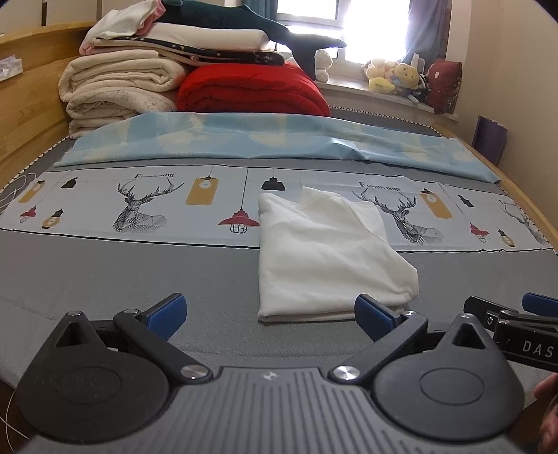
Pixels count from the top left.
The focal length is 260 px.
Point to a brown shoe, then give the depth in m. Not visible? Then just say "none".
none
